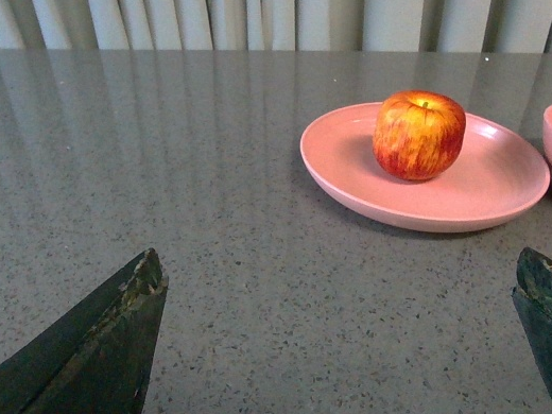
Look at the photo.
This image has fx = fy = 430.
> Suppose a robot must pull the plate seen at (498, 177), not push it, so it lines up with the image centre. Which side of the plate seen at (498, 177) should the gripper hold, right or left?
left
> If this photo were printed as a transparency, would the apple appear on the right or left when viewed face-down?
left
